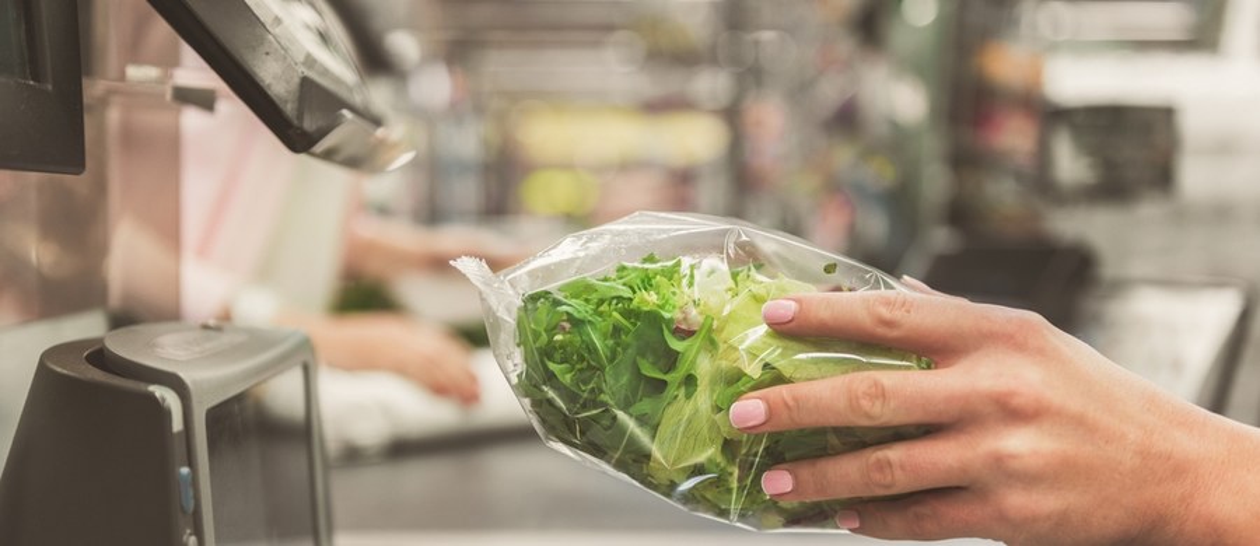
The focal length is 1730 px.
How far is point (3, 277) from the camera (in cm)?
70.6
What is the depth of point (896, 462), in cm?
63.4
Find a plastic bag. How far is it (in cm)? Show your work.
Pixel: (675, 356)
Edges: (457, 263), (923, 431)
Size in pixels = sqrt((923 - 457)**2 + (431 - 263)**2) = 495 px
Actual size ~ 18.5 cm
Depth = focal length * actual size / size in pixels = 1730 * 18.5 / 495 = 64.7 cm
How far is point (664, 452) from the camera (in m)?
0.642
